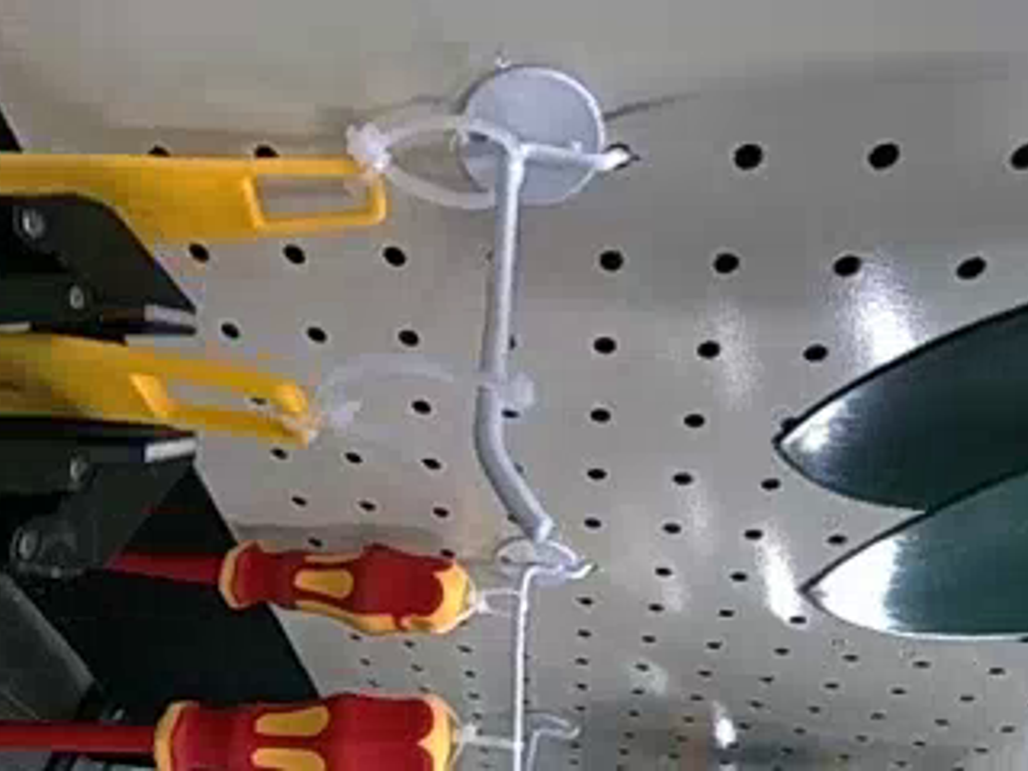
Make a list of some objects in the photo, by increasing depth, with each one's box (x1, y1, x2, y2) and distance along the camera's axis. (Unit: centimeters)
- white zip tie: [347, 116, 633, 212]; 15.2 cm
- white metal hook: [347, 67, 633, 543]; 15.9 cm
- red yellow screwdriver: [109, 543, 472, 636]; 26.0 cm

